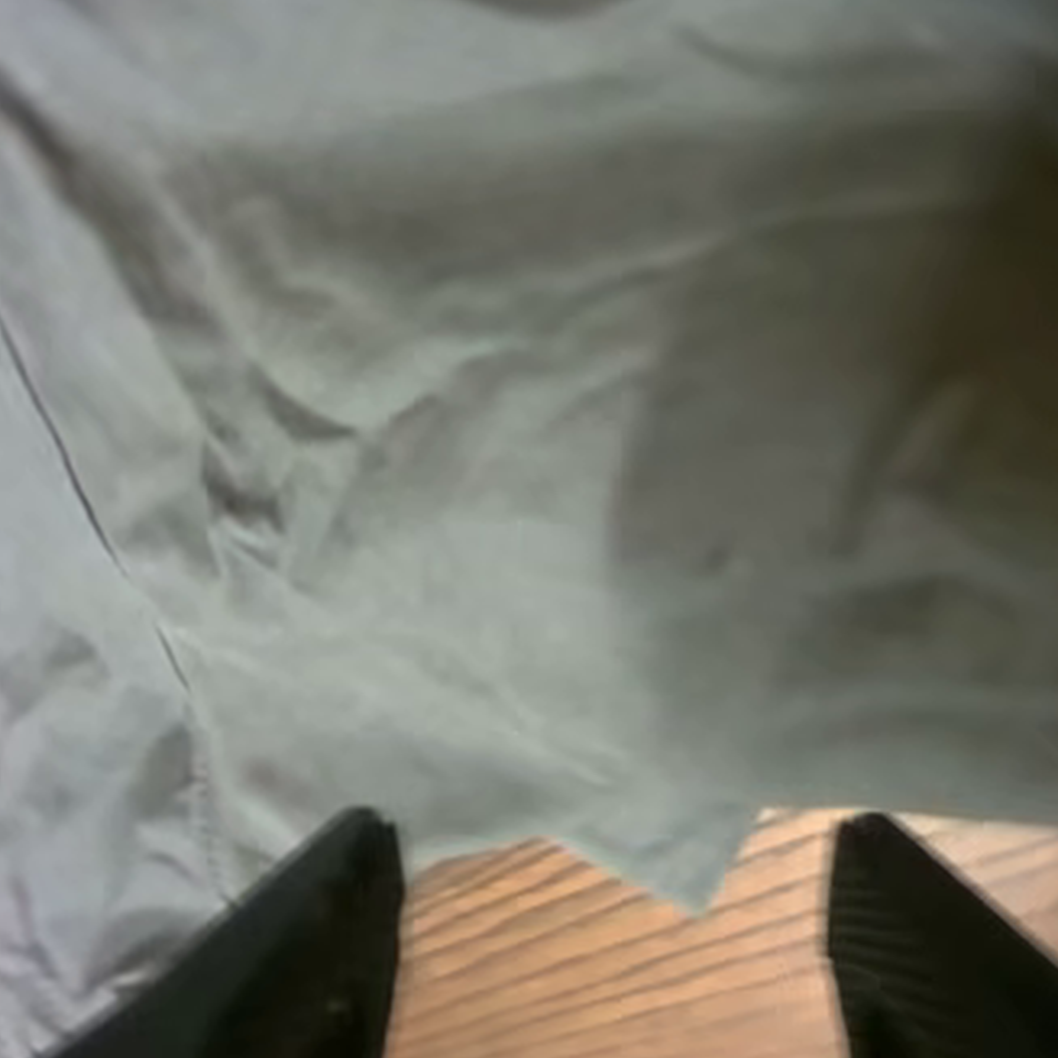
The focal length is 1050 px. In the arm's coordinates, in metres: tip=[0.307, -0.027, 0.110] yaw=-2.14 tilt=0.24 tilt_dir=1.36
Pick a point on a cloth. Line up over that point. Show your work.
Cloth: pixel (596, 373)
Spot straight below the gripper: (758, 368)
Gap right in the picture: about -0.031 m
Gap up in the picture: about -0.005 m
Picture right, in the arm's axes = (cos(yaw), sin(yaw)) = (cos(-2.14), sin(-2.14)) = (-0.539, -0.842)
Picture up, in the arm's axes = (-sin(yaw), cos(yaw)) = (0.842, -0.539)
Move = gap right * picture right + gap up * picture up = -0.031 * (-0.539, -0.842) + (-0.005) * (0.842, -0.539) = (0.012, 0.029) m
New position = tip + move = (0.307, -0.027) + (0.012, 0.029) = (0.319, 0.002) m
Distance to move = sqrt(0.012^2 + 0.029^2) = 0.031 m
Already lined up (within 0.02 m)? 0.031 >= 0.02, so no
